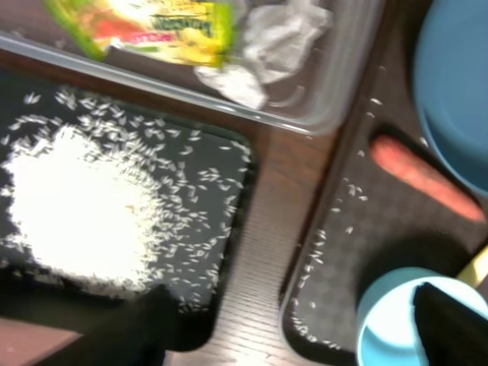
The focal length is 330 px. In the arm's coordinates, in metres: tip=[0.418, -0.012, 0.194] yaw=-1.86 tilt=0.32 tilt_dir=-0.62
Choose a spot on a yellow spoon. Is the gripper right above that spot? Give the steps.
Yellow spoon: at (474, 273)
Spot straight below the gripper: (264, 187)
Offset right in the picture ≈ 0.199 m
Offset up in the picture ≈ -0.084 m
Picture right, in the arm's axes = (cos(yaw), sin(yaw)) = (cos(-1.86), sin(-1.86)) = (-0.285, -0.958)
Picture up, in the arm's axes = (-sin(yaw), cos(yaw)) = (0.958, -0.285)
Move = offset right * picture right + offset up * picture up = 0.199 * (-0.285, -0.958) + (-0.084) * (0.958, -0.285) = (-0.137, -0.167) m
Target = tip + move = (0.418, -0.012) + (-0.137, -0.167) = (0.281, -0.179) m
Distance to move = sqrt((-0.137)^2 + (-0.167)^2) = 0.216 m
Lined up (within 0.02 m)? 0.216 >= 0.02, so no
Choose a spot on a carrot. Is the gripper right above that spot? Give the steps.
Carrot: at (392, 156)
Spot straight below the gripper: (264, 187)
Offset right in the picture ≈ 0.105 m
Offset up in the picture ≈ 0.029 m
Picture right, in the arm's axes = (cos(yaw), sin(yaw)) = (cos(-1.86), sin(-1.86)) = (-0.285, -0.958)
Picture up, in the arm's axes = (-sin(yaw), cos(yaw)) = (0.958, -0.285)
Move = offset right * picture right + offset up * picture up = 0.105 * (-0.285, -0.958) + 0.029 * (0.958, -0.285) = (-0.002, -0.109) m
Target = tip + move = (0.418, -0.012) + (-0.002, -0.109) = (0.416, -0.121) m
Distance to move = sqrt((-0.002)^2 + (-0.109)^2) = 0.109 m
Lined up (within 0.02 m)? 0.109 >= 0.02, so no
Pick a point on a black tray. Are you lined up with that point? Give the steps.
Black tray: at (10, 289)
Spot straight below the gripper: (264, 187)
Offset right in the picture ≈ -0.219 m
Offset up in the picture ≈ -0.087 m
Picture right, in the arm's axes = (cos(yaw), sin(yaw)) = (cos(-1.86), sin(-1.86)) = (-0.285, -0.958)
Picture up, in the arm's axes = (-sin(yaw), cos(yaw)) = (0.958, -0.285)
Move = offset right * picture right + offset up * picture up = -0.219 * (-0.285, -0.958) + (-0.087) * (0.958, -0.285) = (-0.021, 0.235) m
Target = tip + move = (0.418, -0.012) + (-0.021, 0.235) = (0.397, 0.223) m
Distance to move = sqrt((-0.021)^2 + 0.235^2) = 0.236 m
Lined up (within 0.02 m)? 0.236 >= 0.02, so no
